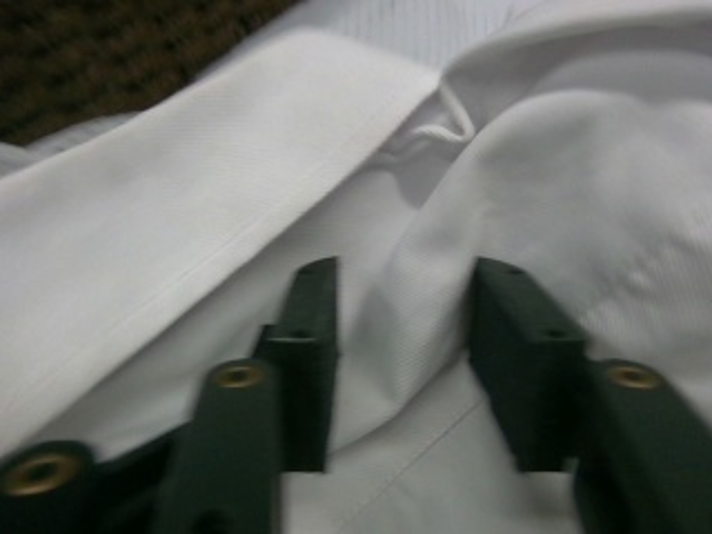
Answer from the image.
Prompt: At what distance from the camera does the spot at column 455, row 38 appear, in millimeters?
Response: 260

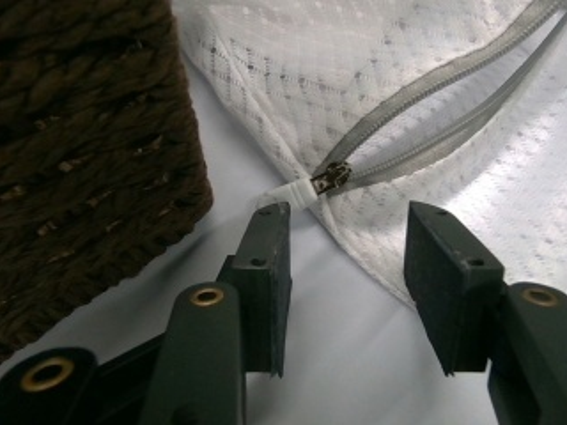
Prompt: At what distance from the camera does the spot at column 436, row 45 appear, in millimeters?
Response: 144

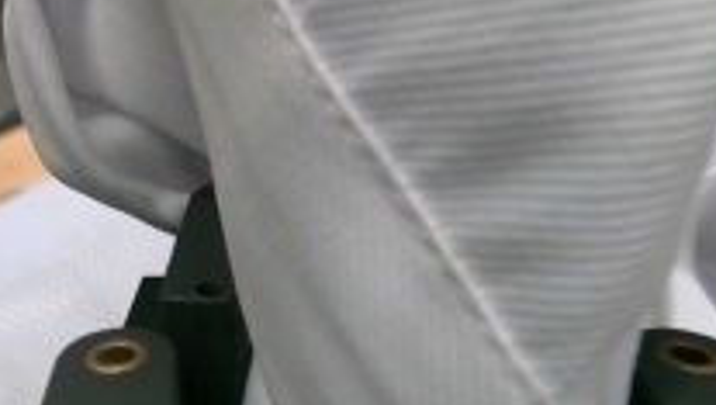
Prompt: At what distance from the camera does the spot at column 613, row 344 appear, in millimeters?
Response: 67

